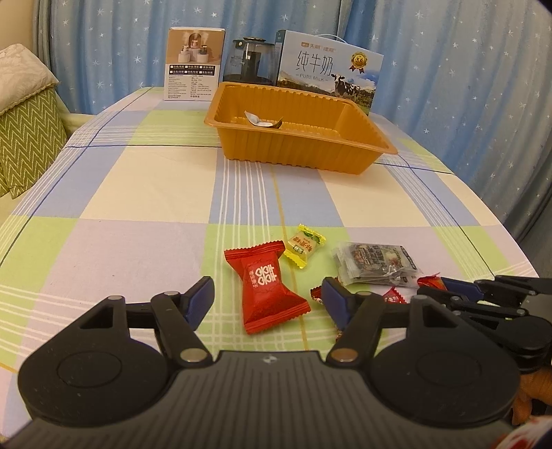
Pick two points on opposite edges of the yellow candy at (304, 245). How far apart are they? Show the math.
Actual span: about 2.4 cm
Edges: (293, 236), (312, 252)
Span in pixels = sqrt((312 - 293)^2 + (252 - 236)^2) = 25 px
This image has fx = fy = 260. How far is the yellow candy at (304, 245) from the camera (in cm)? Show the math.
Depth = focal length * actual span / span in pixels = 260 * 2.4 / 25 = 25.0 cm
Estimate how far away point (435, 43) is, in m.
0.604
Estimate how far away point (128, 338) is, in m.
0.061
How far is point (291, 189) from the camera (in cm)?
32.6
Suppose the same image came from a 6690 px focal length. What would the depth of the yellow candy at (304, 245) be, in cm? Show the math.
Depth = focal length * actual span / span in pixels = 6690 * 2.4 / 25 = 642.2 cm
